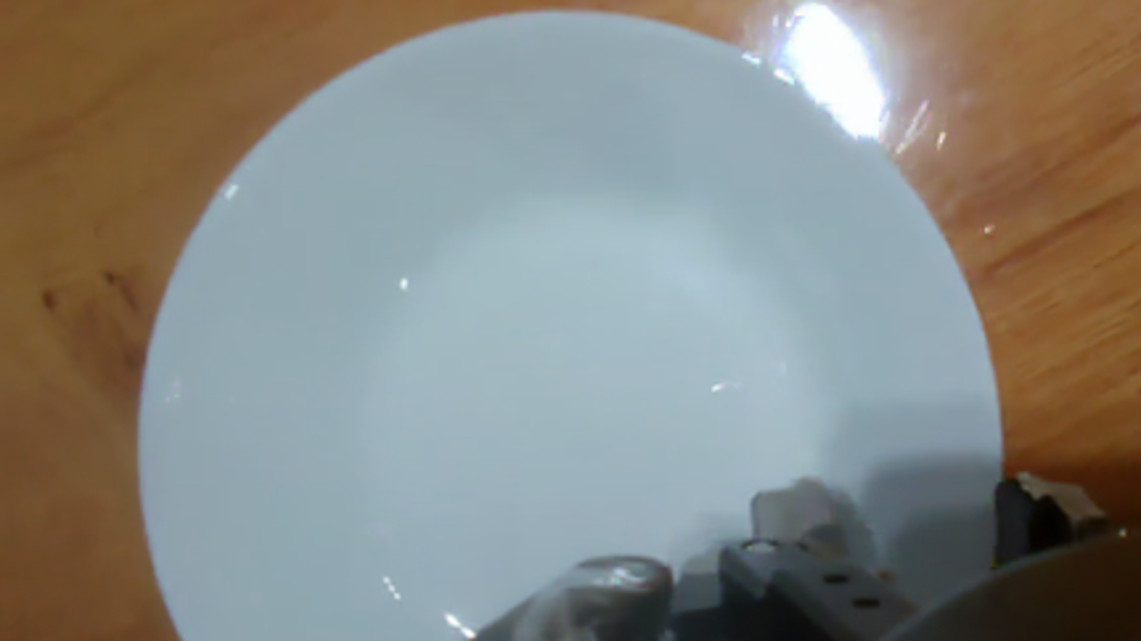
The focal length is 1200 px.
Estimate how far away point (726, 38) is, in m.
0.31
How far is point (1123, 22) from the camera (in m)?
0.30
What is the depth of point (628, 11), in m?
0.31
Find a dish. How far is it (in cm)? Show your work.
Position in the image: (567, 300)
Edges: (141, 419), (955, 261)
Size in the image = √((955 - 141)² + (419 - 261)²) = 829 px
Physical size ≈ 19.8 cm
Depth = focal length × physical size / size in the image = 1200 × 19.8 / 829 = 28.7 cm
